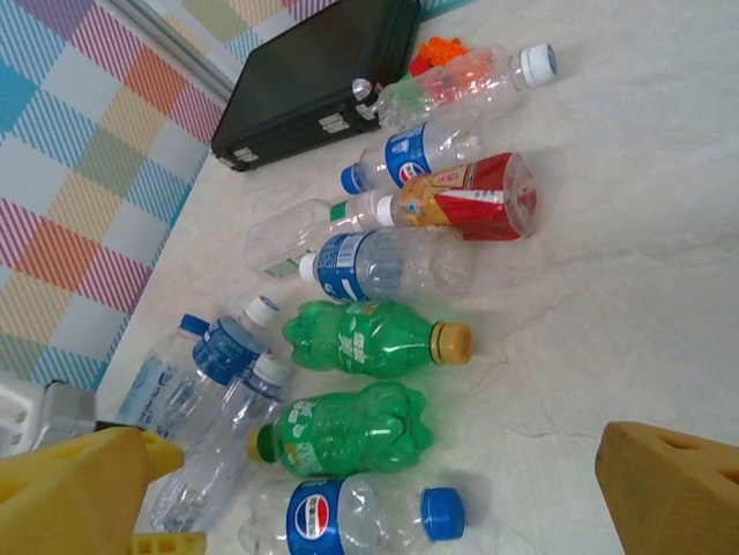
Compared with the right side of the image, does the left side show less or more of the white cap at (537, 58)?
less

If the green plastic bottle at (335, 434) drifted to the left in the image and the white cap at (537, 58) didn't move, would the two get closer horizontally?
no

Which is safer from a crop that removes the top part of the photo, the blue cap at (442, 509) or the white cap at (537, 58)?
the blue cap

